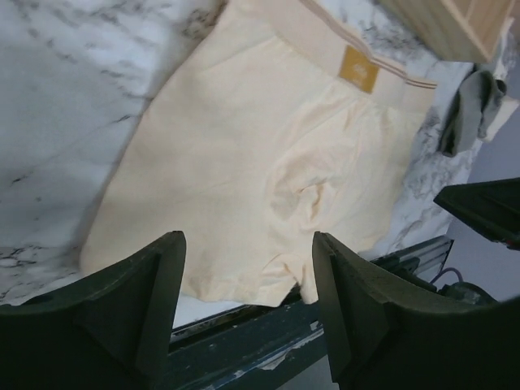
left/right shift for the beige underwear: right: 1.6 cm
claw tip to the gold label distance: 19.8 cm
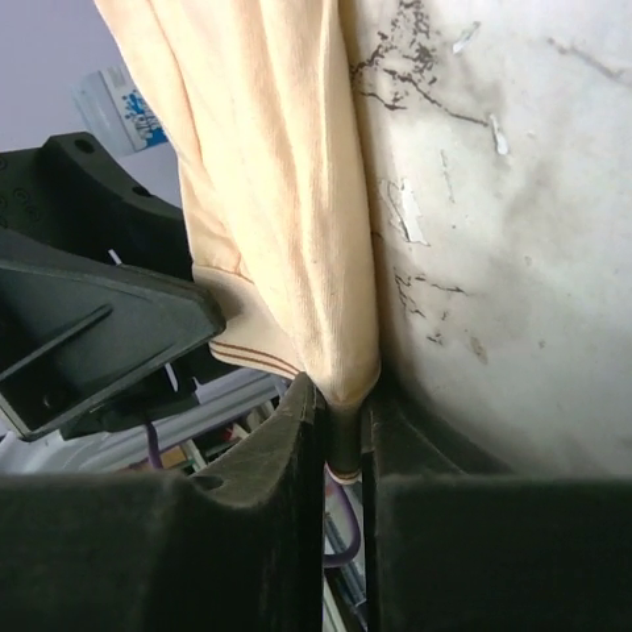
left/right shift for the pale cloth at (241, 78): left: 1.6 cm
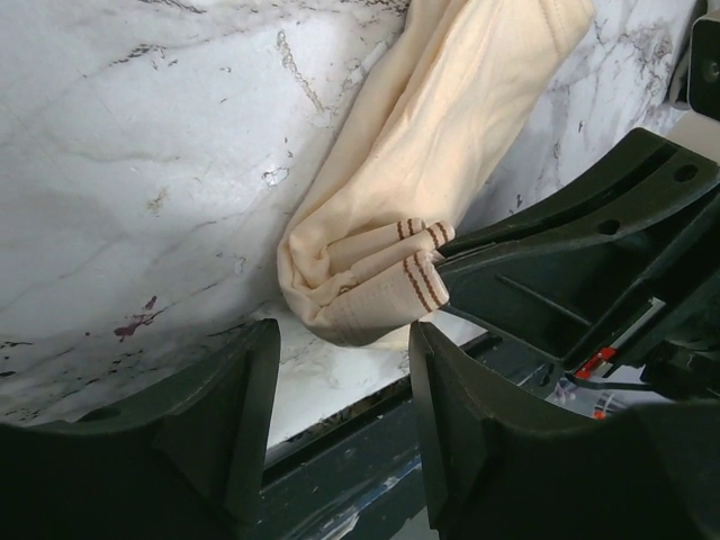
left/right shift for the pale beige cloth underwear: right: 3.5 cm
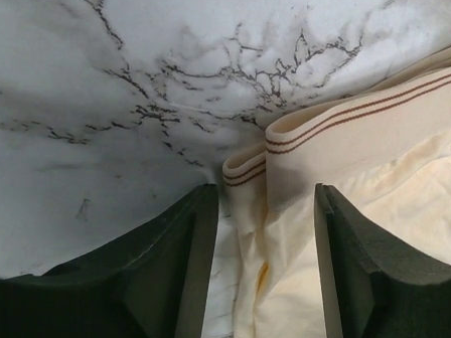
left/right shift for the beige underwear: right: 6.3 cm
